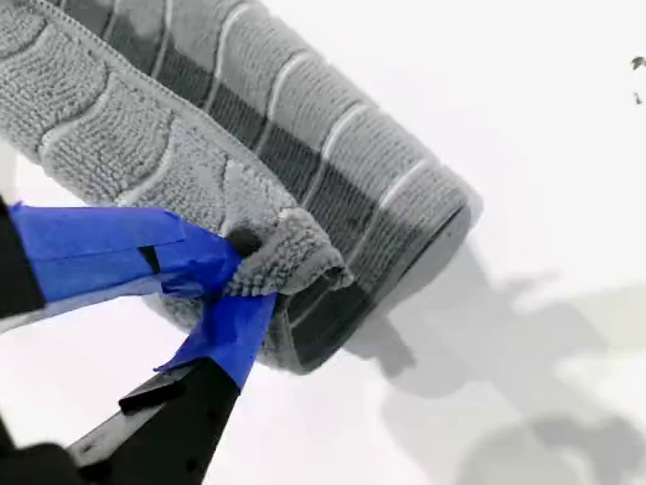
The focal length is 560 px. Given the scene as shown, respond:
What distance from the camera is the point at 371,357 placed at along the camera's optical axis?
0.192m

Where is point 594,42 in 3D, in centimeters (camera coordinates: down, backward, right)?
(-5.3, -14.9, 7.2)

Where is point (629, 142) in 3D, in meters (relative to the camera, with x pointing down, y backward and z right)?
(-0.027, -0.152, 0.082)

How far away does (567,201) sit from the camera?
0.532 ft

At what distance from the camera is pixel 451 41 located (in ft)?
0.528

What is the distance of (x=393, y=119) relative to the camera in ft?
0.549

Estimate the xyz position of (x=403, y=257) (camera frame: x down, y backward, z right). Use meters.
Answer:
(0.004, -0.167, 0.024)

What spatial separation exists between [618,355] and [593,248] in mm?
32

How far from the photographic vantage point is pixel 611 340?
16.6cm

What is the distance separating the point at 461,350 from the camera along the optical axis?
0.183m

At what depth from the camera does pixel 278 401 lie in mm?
211

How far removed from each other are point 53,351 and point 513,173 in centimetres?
20.8

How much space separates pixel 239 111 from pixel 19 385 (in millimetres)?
181

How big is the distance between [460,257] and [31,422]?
0.710 feet

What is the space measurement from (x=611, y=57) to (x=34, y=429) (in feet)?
0.913

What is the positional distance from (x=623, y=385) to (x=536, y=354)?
0.024 m

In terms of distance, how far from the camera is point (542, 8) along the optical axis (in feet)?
0.493

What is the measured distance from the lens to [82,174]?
14.2 cm
